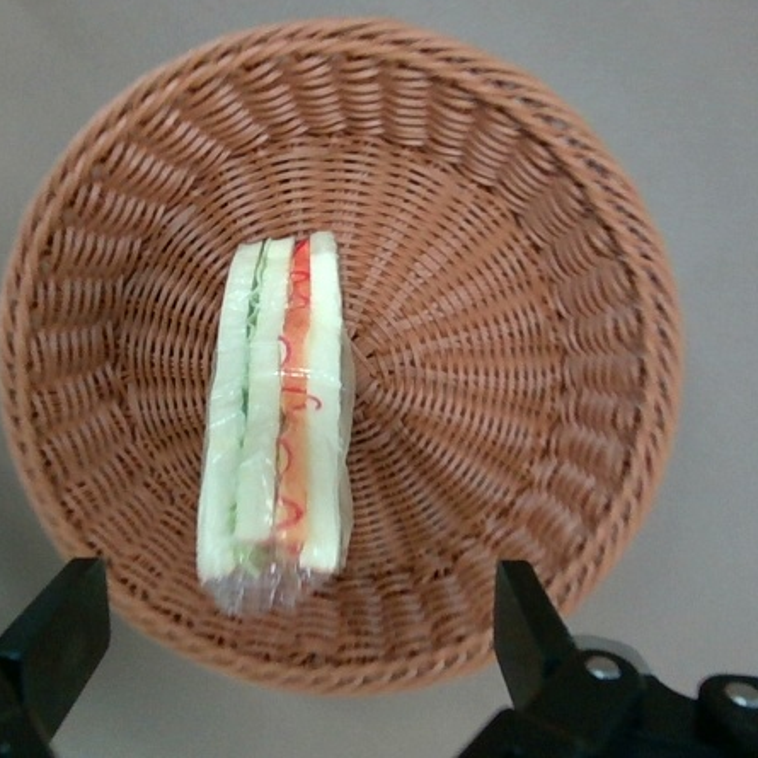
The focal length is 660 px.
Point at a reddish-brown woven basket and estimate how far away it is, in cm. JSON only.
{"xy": [522, 246], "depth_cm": 31.0}
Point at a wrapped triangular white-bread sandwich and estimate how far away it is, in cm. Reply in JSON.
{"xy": [278, 421], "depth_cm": 24.0}
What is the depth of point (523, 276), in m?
0.311
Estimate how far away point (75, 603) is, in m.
0.131
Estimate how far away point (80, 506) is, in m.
0.306
